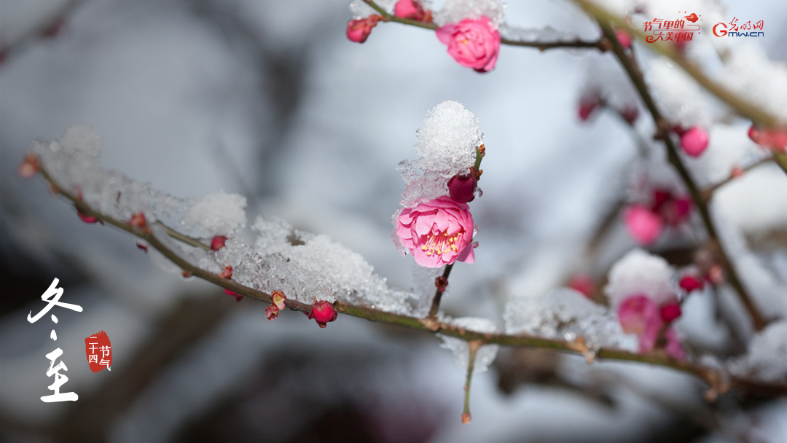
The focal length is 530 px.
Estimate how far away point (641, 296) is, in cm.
20.9
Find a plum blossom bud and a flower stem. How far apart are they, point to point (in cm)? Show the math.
Plum blossom bud: pixel (471, 42), depth ~ 16.4 cm
Flower stem: pixel (470, 377), depth ~ 15.3 cm
Difference across the image ~ 10.1 cm
Depth difference = 16.4 - 15.3 = 1.1 cm
Straight-line distance = sqrt(difference across the image**2 + depth difference**2) = sqrt(10.1**2 + 1.1**2) = 10.2 cm
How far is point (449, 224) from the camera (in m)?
0.126
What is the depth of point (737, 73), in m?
0.233
